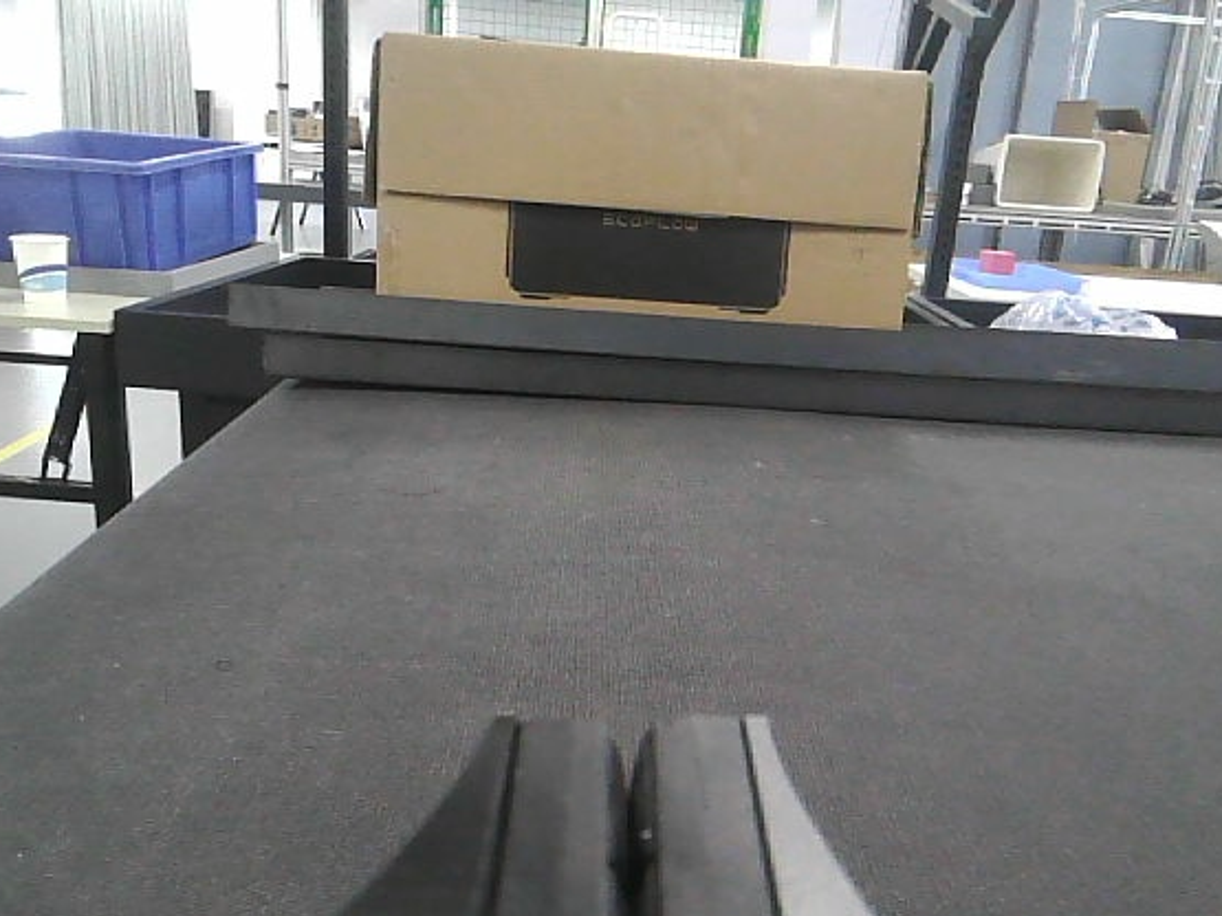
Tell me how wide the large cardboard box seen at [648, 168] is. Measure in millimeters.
206mm.
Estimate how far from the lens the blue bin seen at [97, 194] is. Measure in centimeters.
137.7cm.
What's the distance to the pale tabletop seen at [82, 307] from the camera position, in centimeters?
131.4cm.
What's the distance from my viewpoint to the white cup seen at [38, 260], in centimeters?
132.8cm.
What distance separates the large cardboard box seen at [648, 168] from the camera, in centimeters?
89.6cm.
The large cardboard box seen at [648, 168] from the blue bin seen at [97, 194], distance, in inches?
32.7in.
